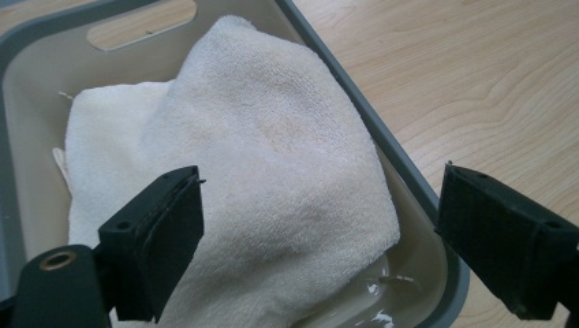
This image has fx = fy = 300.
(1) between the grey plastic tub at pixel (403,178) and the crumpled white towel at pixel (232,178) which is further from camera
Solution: the grey plastic tub
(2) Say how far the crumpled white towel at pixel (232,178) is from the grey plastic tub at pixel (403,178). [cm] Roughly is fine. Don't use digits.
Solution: nine centimetres
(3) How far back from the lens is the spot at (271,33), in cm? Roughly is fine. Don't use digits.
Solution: twenty-four centimetres
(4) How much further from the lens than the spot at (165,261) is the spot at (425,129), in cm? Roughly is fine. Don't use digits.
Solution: nineteen centimetres
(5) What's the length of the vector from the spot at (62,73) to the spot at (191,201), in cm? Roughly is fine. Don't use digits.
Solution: twenty-one centimetres
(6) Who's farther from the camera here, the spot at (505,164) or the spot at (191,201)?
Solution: the spot at (505,164)
